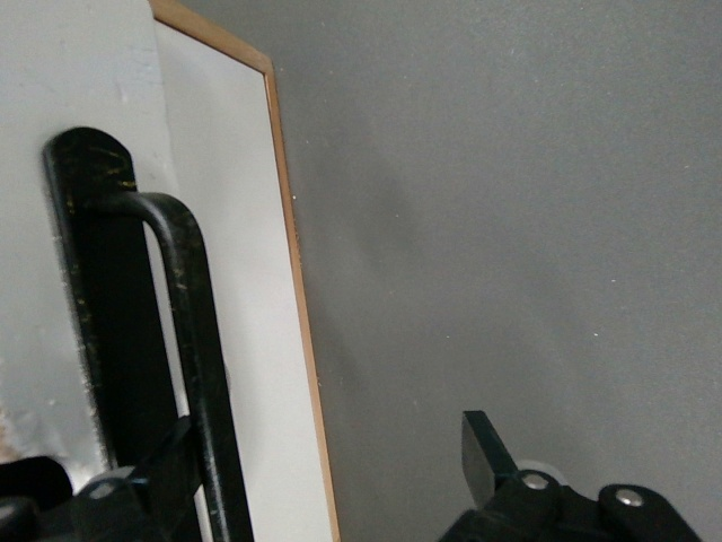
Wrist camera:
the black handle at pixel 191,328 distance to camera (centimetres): 12.2
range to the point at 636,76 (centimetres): 22.1
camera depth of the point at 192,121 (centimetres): 19.8
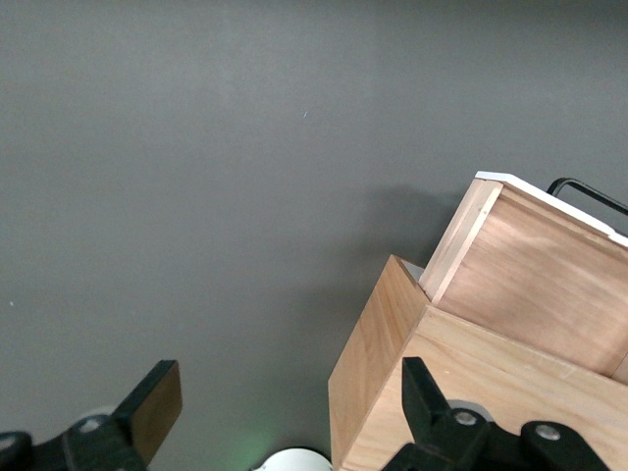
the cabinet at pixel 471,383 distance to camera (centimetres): 43.2
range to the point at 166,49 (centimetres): 54.0
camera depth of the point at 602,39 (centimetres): 53.4
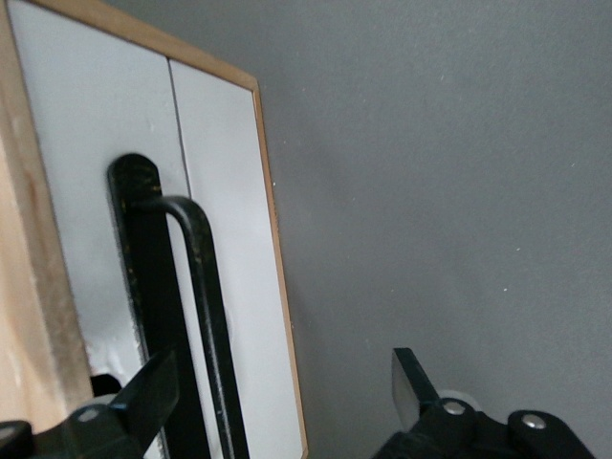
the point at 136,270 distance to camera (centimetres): 16.2
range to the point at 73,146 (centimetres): 14.1
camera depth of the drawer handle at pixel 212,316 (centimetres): 16.3
